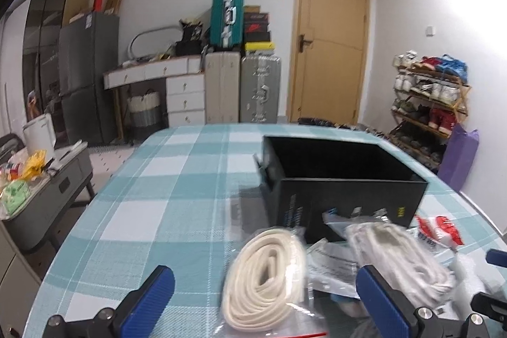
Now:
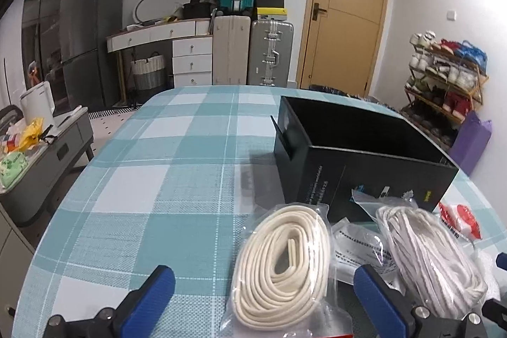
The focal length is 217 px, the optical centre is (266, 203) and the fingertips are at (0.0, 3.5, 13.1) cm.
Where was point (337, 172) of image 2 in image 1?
[309, 198]
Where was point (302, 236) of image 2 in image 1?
[279, 254]
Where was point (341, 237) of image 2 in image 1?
[318, 254]
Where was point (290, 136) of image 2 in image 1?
[270, 170]
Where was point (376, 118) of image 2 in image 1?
[350, 148]
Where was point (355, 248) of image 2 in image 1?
[330, 263]
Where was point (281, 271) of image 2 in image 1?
[263, 282]
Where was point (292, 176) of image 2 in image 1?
[272, 205]
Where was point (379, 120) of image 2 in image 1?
[351, 148]
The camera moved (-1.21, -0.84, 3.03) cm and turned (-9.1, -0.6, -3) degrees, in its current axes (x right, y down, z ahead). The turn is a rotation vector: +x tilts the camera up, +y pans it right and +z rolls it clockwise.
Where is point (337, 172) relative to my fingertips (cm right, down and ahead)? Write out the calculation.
Same point in image 1: (309, 198)
Lens distortion: too large to triangulate
Depth by eye: about 14.9 cm
Right of the camera: about 5.1 cm
Down from the camera: about -2.3 cm
From the fingertips = (right, down, depth) - fingertips = (5.1, -2.3, 14.9) - (0.0, 3.5, 13.1) = (5.1, -5.8, 1.8) cm
If I closed now, would that point be between the fingertips? no
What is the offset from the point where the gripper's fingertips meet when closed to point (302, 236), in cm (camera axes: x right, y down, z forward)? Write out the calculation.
Same point in image 1: (279, 254)
Lens distortion: small
Corrected for the turn = (279, 254) rotated by (9.1, 0.6, 3) degrees = (279, 219)
Parallax in x = 279 - 302 = -23 px
Pixels from centre = 279 - 266 = 13 px
Depth = (focal length * move right - pixels from centre * move ahead) / parallax = (217 * (-1.21) - 13 * 3.03) / (-23) = (-262.57 - 39.39) / (-23) = -301.96 / (-23) = 13.1 cm
Right of the camera = (x - centre x) * depth / focal length = (302 - 266) * 13.1 / 217 = 2.2 cm
Down from the camera = (y - centre y) * depth / focal length = (236 - 203) * 13.1 / 217 = 2.0 cm
From the fingertips = (right, down, depth) - fingertips = (2.2, 2.0, 13.1) - (0.0, 3.5, 13.1) = (2.2, -1.5, 0.0) cm
If I closed now, would that point be between the fingertips? maybe
